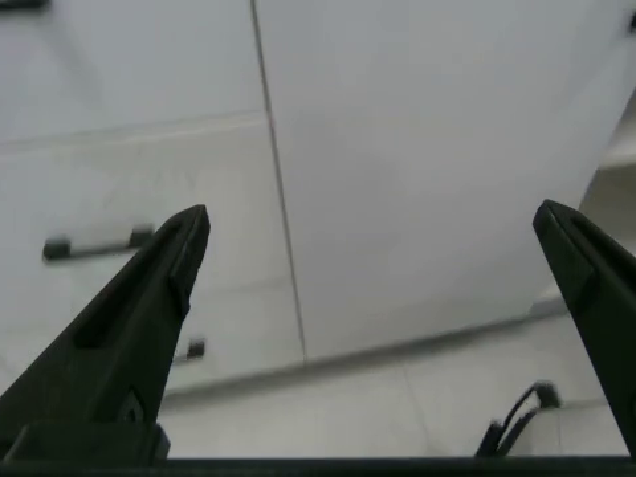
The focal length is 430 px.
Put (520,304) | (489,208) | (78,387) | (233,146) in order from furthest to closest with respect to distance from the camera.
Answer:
(520,304) → (489,208) → (233,146) → (78,387)

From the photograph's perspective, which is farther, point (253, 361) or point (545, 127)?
point (253, 361)

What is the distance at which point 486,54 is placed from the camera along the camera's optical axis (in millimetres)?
390

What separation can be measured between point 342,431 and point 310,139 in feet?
1.65

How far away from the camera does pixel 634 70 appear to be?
432mm

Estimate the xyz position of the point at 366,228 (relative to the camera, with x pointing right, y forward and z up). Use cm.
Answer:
(5.7, 50.3, 1.1)

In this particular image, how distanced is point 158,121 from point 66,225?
0.466 ft

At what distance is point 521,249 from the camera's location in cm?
59.4

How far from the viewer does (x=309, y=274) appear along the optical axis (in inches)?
21.06

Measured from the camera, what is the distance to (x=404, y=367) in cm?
77.1

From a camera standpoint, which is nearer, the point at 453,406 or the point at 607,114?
the point at 607,114

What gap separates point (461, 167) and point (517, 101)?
0.285ft

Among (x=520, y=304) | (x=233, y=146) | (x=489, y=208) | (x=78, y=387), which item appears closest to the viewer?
(x=78, y=387)

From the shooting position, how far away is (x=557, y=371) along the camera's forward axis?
0.75 meters

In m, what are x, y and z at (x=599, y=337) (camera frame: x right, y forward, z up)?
(0.064, 0.093, -0.022)

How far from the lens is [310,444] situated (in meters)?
0.69

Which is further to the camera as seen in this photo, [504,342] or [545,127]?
[504,342]

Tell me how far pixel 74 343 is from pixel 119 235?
0.39m

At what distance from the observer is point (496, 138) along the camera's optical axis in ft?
1.50

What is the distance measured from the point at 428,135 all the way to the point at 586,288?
36.1cm

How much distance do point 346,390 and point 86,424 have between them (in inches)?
28.60

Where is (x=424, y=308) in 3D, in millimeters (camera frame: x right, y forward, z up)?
(160, 637, -105)

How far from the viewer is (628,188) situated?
853 millimetres
